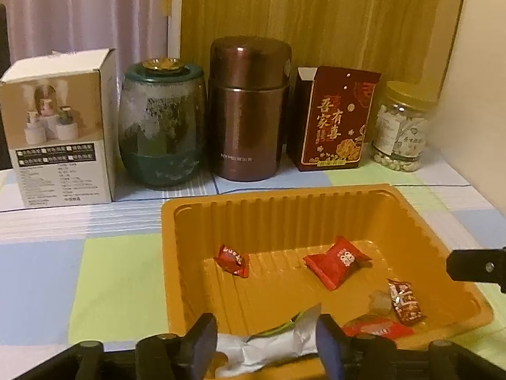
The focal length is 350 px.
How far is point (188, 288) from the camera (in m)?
0.298
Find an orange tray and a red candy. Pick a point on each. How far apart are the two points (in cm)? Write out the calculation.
Orange tray: at (278, 227), depth: about 38.3 cm
Red candy: at (333, 265), depth: about 36.0 cm
Offset across the image: about 6.9 cm
Depth offset = 38.3 - 36.0 = 2.3 cm
Total distance = sqrt(offset across the image^2 + depth offset^2) = sqrt(6.9^2 + 2.3^2) = 7.3 cm
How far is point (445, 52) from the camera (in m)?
0.553
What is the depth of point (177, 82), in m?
0.384
